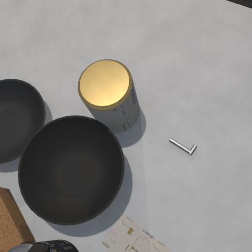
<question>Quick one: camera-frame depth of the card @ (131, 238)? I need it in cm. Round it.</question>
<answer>44 cm.</answer>
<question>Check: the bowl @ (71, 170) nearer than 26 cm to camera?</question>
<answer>No.</answer>
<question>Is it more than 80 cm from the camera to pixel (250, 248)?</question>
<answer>No.</answer>
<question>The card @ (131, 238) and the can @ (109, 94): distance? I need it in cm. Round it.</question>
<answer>21 cm.</answer>
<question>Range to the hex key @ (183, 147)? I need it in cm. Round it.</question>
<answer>46 cm.</answer>
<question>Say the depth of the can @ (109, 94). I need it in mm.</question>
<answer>390 mm.</answer>
